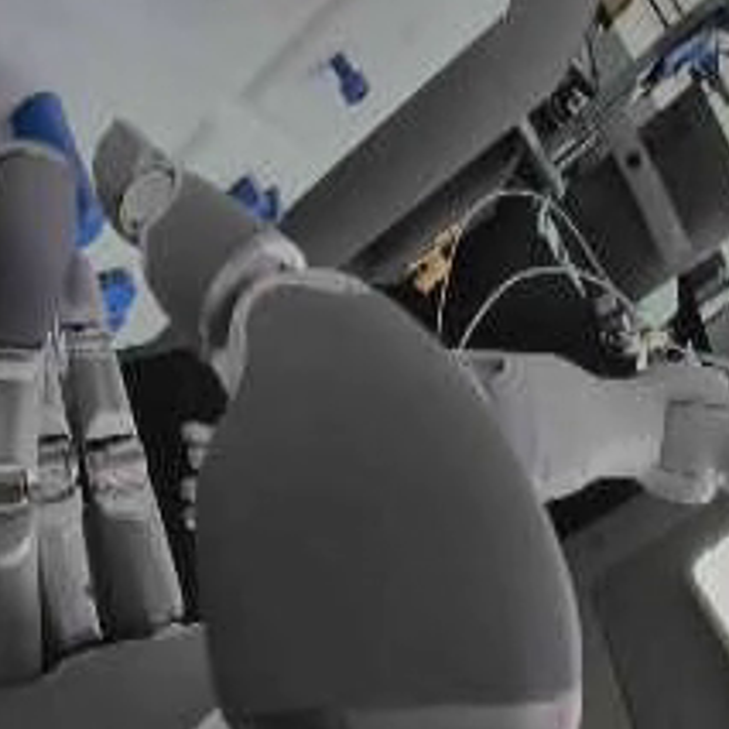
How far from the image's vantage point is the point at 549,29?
41.0 cm

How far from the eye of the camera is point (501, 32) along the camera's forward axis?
13.59 inches

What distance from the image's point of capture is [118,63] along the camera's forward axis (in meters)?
0.12

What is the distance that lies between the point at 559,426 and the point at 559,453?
0.02 m

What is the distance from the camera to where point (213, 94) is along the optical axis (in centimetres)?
17.7

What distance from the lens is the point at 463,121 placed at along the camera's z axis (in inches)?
19.77

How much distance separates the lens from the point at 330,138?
29.5cm

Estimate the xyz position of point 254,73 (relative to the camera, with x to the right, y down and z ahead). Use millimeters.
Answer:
(-42, -102, 185)

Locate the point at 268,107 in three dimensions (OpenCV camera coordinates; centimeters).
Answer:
(-4.2, -10.2, 21.3)

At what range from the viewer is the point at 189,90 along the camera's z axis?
16.3 cm

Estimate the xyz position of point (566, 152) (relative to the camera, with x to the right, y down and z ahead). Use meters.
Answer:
(0.613, -0.471, 1.297)

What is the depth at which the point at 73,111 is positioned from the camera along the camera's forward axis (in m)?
0.12

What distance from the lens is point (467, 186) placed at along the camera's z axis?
4.498ft
